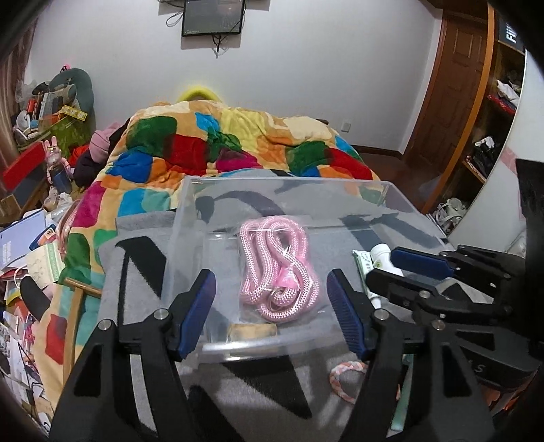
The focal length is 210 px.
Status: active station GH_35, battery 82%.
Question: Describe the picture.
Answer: A clear plastic bin holding a few small items sits in a cluttered room, with a patchwork cover behind it and black robot parts in front.

Question: Kindly provide the distance between the colourful quilt seen at (221, 136) and the tan block seen at (252, 332).
Answer: 63.2 centimetres

Question: In terms of distance to the camera, which is greater: the point seen at (380, 250) or the tan block seen at (252, 332)?
Answer: the point seen at (380, 250)

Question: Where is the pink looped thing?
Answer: In the clear plastic bin.

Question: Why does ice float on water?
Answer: Ice floats because it is less dense than liquid water.

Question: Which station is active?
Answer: GH_35

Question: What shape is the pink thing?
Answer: It is a bundle of looped, rounded coils.

